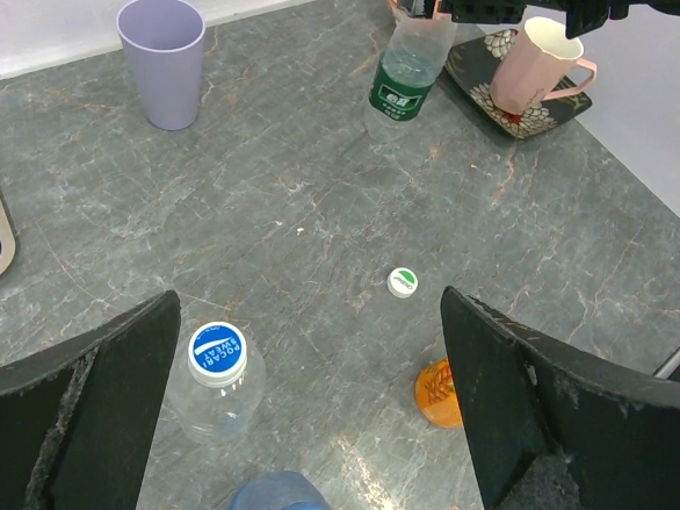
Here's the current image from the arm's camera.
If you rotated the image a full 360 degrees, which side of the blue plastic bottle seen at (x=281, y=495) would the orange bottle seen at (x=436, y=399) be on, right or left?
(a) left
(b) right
b

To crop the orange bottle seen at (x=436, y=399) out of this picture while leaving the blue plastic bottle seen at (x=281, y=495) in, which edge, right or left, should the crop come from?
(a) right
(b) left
a

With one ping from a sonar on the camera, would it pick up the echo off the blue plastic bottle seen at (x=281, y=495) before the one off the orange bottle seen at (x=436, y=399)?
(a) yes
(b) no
a

